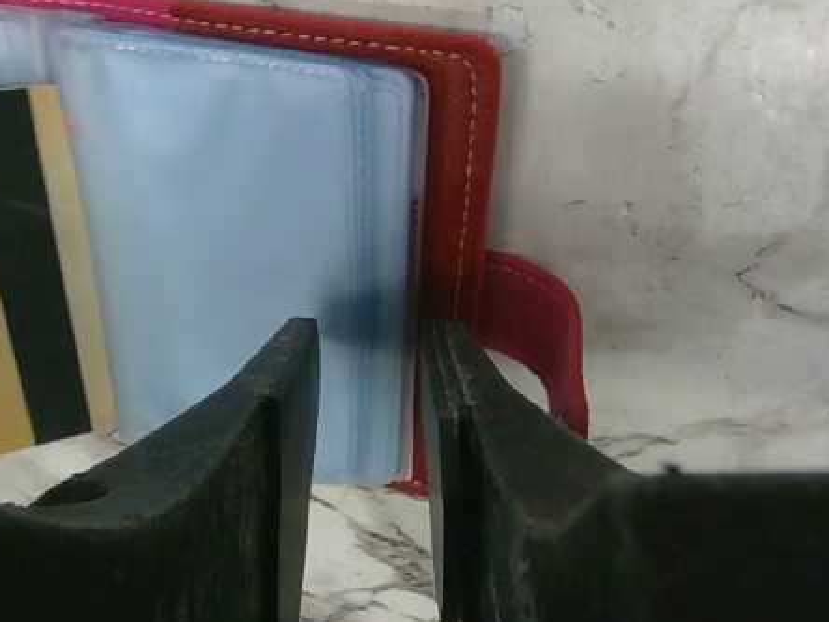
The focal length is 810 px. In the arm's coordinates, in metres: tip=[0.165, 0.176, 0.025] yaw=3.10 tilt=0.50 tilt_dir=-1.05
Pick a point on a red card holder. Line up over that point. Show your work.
Red card holder: pixel (488, 290)
Where the gripper would land: (377, 326)
Gap right in the image ~ 0.020 m
Gap up in the image ~ 0.006 m
Image right, in the arm's axes = (cos(yaw), sin(yaw)) = (cos(3.10), sin(3.10)) = (-0.999, 0.042)
Image up, in the arm's axes = (-sin(yaw), cos(yaw)) = (-0.042, -0.999)
Move = gap right * image right + gap up * image up = 0.020 * (-0.999, 0.042) + 0.006 * (-0.042, -0.999) = (-0.020, -0.005) m
New position = tip + move = (0.165, 0.176) + (-0.020, -0.005) = (0.145, 0.171) m
Length of the move = sqrt((-0.020)**2 + (-0.005)**2) = 0.021 m
Already lined up (within 0.02 m)? 0.021 >= 0.02, so no
